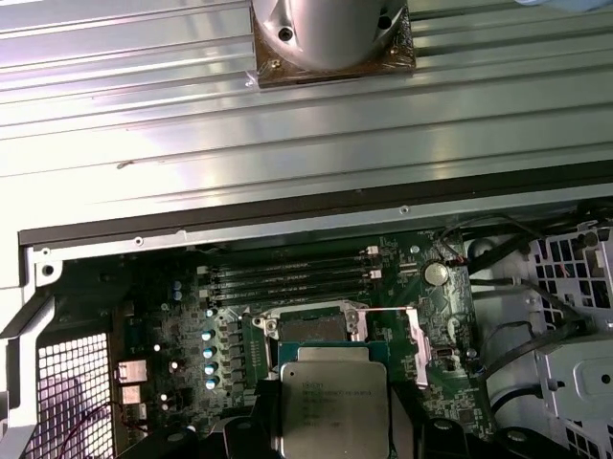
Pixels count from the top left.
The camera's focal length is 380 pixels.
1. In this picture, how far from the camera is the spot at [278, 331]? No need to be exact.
330 millimeters
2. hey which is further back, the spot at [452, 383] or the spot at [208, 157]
the spot at [208, 157]
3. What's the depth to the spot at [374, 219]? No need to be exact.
193 millimeters
